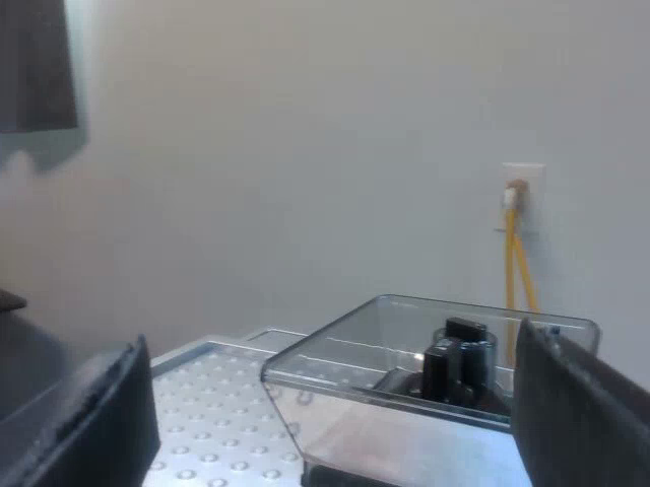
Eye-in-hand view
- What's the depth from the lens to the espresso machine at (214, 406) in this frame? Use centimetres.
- ~38.9 cm
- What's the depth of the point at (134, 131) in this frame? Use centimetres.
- ~146.1 cm
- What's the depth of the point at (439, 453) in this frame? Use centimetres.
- ~25.0 cm
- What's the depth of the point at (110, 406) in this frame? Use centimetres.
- ~8.5 cm
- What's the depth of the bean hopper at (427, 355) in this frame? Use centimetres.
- ~29.0 cm
